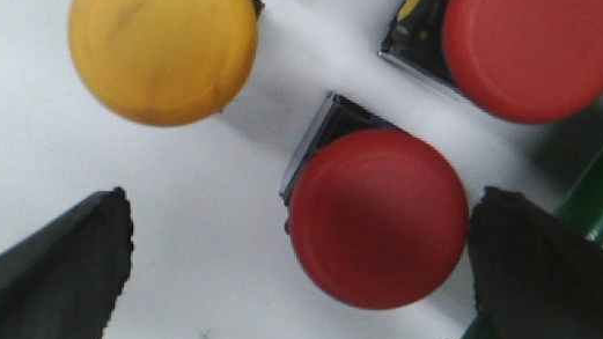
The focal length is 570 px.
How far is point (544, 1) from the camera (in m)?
0.117
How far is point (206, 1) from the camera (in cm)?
11.4
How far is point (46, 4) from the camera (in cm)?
18.4
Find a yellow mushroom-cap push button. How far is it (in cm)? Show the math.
Pixel: (162, 19)
Edge pixels: (70, 32), (256, 32)
Apparent size = 256 − 70 = 186 px
True size ≈ 3.7 cm
Depth = focal length × true size / apparent size = 570 × 3.7 / 186 = 11.3 cm
